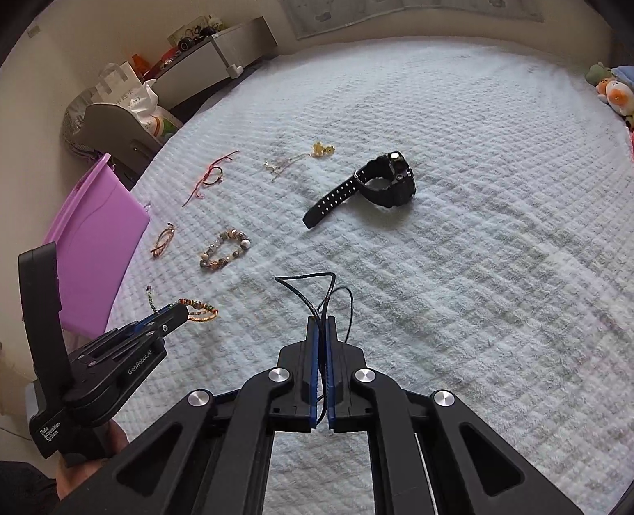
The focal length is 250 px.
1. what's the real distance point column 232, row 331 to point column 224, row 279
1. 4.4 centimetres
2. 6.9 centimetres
2
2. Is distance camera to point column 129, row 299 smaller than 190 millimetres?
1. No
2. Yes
1
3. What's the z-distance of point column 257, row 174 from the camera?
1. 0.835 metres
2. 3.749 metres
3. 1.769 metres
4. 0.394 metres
4
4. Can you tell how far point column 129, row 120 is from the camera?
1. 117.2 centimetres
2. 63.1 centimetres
2
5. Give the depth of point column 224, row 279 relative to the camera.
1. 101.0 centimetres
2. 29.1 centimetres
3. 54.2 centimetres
2
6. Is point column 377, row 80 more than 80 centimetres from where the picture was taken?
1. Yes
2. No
2
